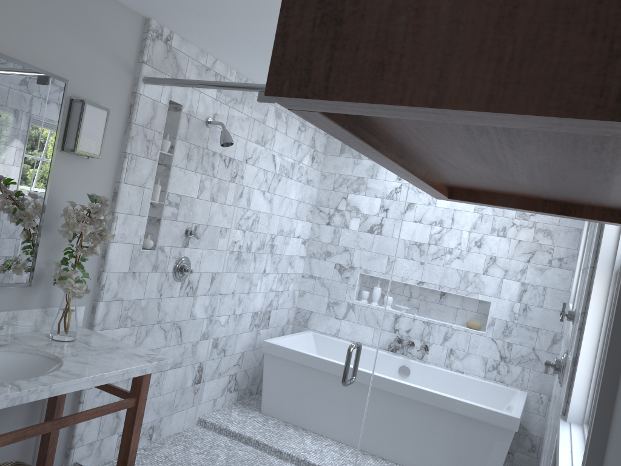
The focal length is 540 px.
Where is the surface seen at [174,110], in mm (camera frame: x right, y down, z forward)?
(-1657, -1493, 6573)

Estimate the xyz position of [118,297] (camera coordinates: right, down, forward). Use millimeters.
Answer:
(-1910, 637, 5353)

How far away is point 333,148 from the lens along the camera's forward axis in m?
7.46

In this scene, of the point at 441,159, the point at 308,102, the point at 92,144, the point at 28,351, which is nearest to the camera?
the point at 308,102

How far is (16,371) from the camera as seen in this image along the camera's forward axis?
89.2 inches

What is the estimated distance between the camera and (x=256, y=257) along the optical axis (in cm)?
611

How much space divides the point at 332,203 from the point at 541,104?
22.0ft

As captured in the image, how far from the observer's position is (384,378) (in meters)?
5.07

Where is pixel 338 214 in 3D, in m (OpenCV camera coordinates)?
(0.36, -0.24, 6.92)

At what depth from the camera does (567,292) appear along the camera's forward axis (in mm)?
6156

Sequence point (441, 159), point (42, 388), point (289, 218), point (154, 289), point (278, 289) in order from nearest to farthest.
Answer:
point (441, 159)
point (42, 388)
point (154, 289)
point (278, 289)
point (289, 218)

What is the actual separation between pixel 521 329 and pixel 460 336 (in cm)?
69

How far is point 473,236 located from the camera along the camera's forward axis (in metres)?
6.50

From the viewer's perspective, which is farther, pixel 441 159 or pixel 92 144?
pixel 92 144

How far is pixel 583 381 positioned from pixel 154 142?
17.9 ft

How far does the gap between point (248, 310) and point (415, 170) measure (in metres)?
5.23

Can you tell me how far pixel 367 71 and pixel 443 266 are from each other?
6158 mm

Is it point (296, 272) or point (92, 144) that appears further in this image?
point (296, 272)

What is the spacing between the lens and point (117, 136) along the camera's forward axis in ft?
9.35

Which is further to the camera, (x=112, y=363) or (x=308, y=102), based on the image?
(x=112, y=363)

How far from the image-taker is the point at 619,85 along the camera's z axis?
32 cm

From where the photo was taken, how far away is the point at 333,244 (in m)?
6.71

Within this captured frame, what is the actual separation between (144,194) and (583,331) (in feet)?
16.3
